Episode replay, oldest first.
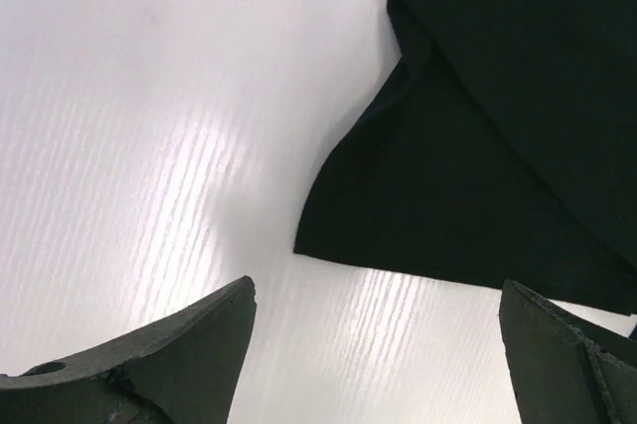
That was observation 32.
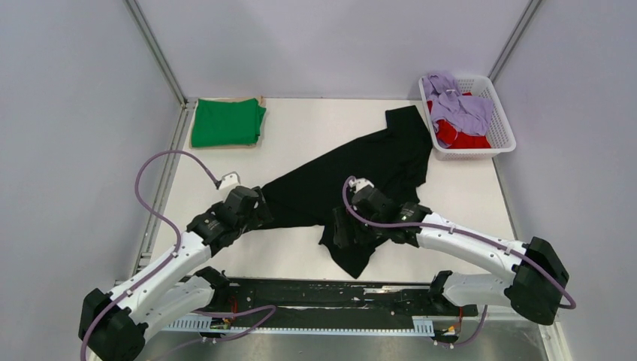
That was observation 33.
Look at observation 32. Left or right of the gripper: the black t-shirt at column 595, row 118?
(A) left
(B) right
B

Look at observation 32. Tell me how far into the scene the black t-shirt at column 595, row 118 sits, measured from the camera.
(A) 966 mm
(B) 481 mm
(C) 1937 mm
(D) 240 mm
D

